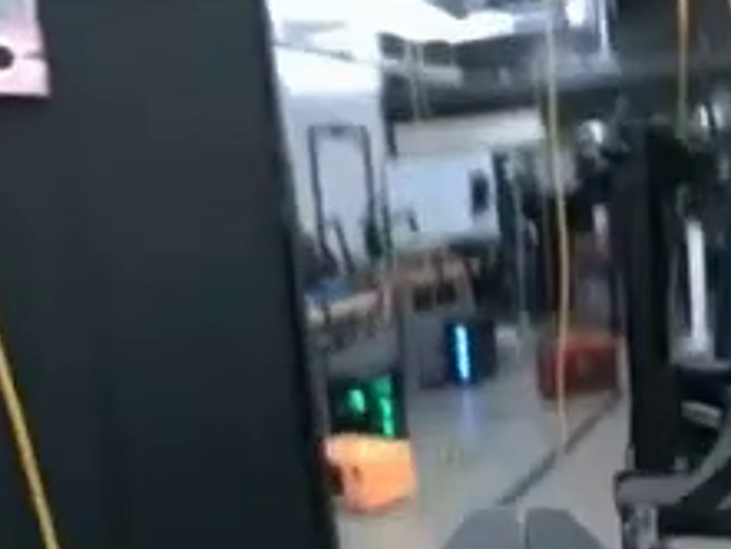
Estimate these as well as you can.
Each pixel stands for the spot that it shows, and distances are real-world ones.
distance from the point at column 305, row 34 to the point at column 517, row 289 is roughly 1.76 metres
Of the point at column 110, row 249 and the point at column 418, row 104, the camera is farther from the point at column 418, row 104.
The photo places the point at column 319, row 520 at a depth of 2.10 metres.
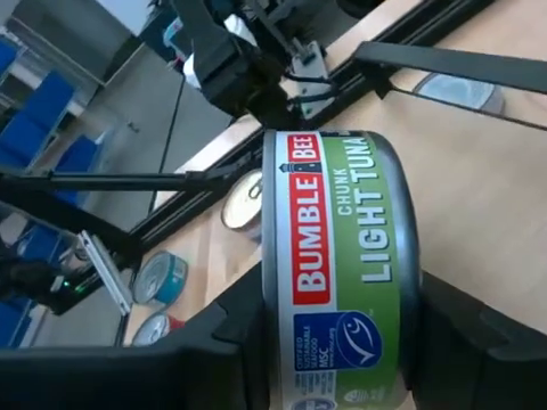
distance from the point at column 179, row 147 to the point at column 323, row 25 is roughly 1.49 metres
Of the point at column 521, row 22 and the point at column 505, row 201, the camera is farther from the point at column 521, row 22.
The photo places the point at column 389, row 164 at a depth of 0.09 metres.
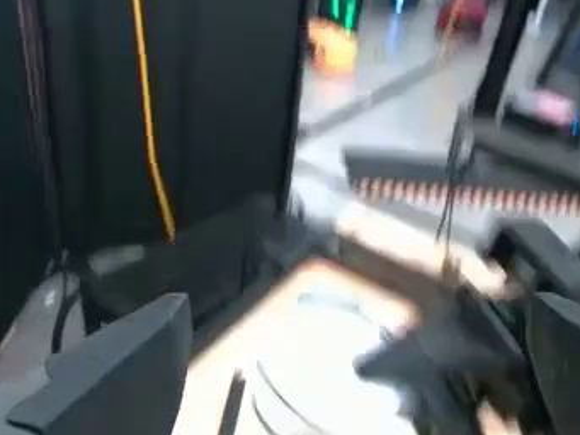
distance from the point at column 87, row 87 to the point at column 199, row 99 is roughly 0.37 metres
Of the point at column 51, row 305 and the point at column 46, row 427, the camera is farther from the point at column 51, row 305.
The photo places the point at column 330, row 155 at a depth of 3.48 metres.
